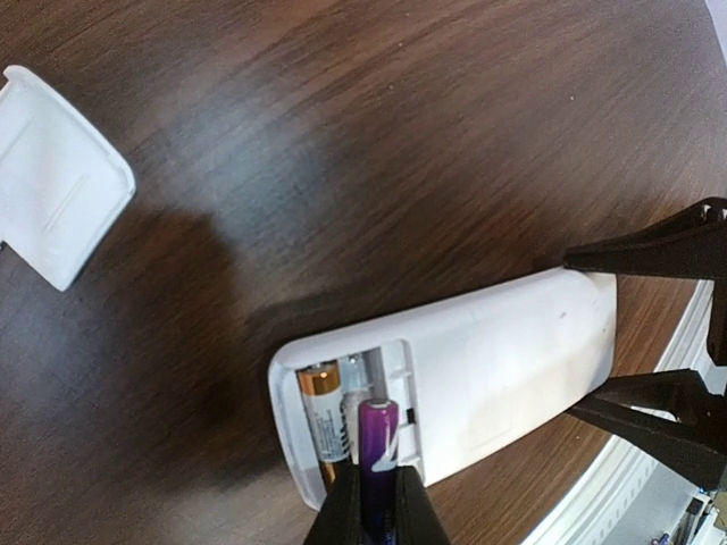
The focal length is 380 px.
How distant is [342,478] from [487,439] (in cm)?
5.2

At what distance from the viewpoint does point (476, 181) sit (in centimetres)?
12.1

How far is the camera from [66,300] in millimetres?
74

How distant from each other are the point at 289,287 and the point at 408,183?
0.046 m

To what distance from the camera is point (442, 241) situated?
11.9 cm

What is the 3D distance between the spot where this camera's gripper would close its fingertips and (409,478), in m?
0.015

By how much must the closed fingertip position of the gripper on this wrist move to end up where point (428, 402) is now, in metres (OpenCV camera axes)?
(0.014, -0.021, 0.006)

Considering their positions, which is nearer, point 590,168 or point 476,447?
point 476,447

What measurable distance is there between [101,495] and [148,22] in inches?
5.19

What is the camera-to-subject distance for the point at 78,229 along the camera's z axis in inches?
2.81

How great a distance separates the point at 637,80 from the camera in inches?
6.58

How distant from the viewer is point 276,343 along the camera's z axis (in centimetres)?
10.0

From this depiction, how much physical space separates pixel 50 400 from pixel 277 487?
7.2cm

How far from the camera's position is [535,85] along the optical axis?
0.423 feet

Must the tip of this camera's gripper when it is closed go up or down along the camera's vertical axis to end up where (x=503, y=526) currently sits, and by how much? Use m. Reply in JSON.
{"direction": "down", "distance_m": 0.072}

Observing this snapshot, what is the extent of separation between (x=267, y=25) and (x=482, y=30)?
0.078m

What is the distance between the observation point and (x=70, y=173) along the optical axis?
68 millimetres

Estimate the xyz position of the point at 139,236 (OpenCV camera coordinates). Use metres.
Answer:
(-0.057, -0.011, 0.080)

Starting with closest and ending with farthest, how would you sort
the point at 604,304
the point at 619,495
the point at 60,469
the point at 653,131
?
the point at 60,469 → the point at 604,304 → the point at 653,131 → the point at 619,495

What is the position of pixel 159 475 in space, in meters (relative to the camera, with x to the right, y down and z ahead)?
(-0.061, 0.055, 0.089)

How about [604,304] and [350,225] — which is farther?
[604,304]

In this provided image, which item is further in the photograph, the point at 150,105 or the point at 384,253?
the point at 384,253

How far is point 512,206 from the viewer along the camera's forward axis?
0.426 ft

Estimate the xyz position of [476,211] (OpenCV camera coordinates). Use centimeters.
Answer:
(3.4, -2.4, 12.3)

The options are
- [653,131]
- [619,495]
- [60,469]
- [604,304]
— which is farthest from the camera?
[619,495]

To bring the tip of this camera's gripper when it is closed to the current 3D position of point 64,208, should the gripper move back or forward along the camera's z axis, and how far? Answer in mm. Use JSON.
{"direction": "back", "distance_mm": 24}

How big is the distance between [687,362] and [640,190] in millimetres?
198
